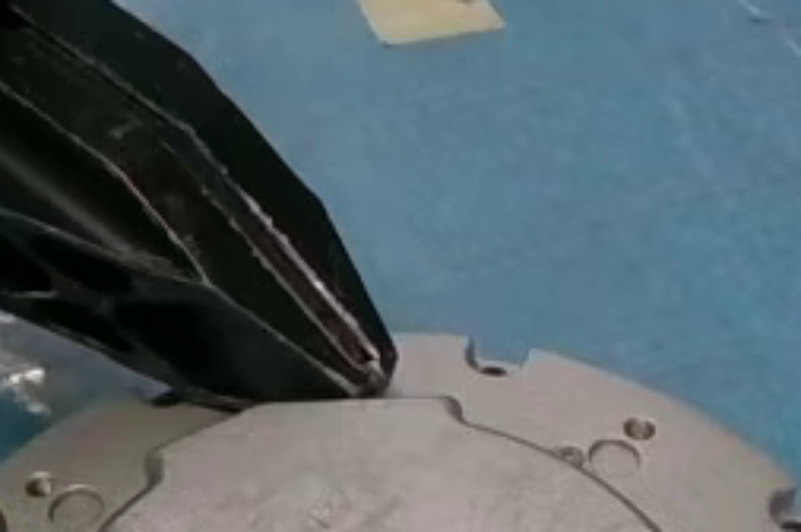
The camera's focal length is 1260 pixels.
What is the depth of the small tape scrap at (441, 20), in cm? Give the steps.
Actual span ≈ 2.8 cm
Opposite edges: (358, 9), (499, 28)
Apparent span = √((499 - 358)² + (28 - 9)²) = 142 px
Distance = focal length × actual span / apparent span = 1260 × 2.8 / 142 = 24.8 cm
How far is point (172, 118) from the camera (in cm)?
12.0
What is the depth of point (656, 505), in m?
0.10
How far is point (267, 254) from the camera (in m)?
0.12
